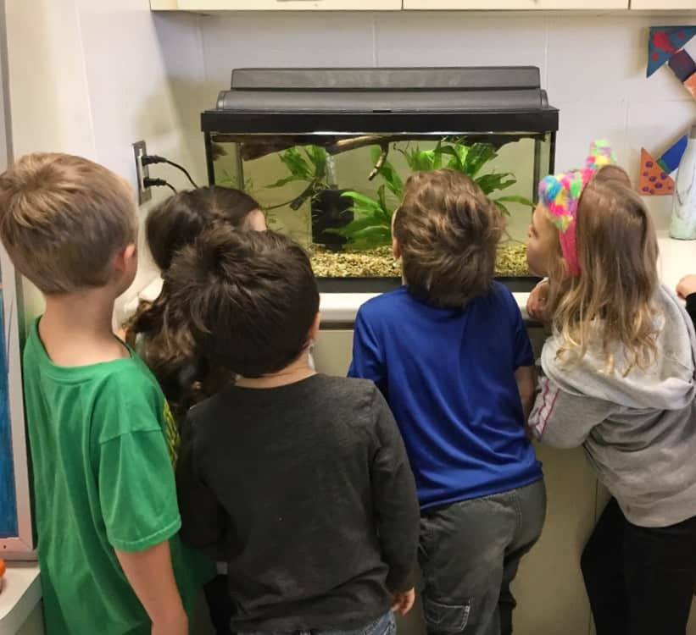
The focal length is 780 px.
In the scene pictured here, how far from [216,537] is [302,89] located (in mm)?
907

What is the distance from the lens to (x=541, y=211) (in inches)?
50.1

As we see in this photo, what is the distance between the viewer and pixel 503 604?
1505mm

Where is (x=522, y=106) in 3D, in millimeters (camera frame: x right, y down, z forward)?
(328, -397, 1462)

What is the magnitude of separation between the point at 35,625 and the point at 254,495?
45cm

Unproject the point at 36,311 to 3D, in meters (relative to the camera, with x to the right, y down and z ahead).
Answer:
(-0.46, -0.01, 1.16)

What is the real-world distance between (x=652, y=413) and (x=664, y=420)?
0.03 meters

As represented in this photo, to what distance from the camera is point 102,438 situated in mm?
957

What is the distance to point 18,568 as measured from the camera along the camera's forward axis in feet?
3.84

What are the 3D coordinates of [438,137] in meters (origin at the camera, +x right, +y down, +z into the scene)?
(0.17, -0.34, 1.48)

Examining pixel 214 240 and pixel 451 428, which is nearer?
pixel 214 240

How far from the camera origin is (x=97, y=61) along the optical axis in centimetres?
135

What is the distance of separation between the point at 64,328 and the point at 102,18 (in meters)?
0.65

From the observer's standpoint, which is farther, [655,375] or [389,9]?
[389,9]

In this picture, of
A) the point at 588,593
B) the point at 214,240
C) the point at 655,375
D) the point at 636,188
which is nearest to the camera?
the point at 214,240

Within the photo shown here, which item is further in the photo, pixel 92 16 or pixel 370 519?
pixel 92 16

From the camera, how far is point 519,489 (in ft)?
4.09

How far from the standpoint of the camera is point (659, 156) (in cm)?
197

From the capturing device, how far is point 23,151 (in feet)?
3.68

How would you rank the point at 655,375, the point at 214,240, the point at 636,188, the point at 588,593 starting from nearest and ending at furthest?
the point at 214,240, the point at 655,375, the point at 588,593, the point at 636,188

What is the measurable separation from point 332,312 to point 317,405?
44cm

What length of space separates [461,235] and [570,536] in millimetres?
692

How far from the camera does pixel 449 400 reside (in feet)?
4.02
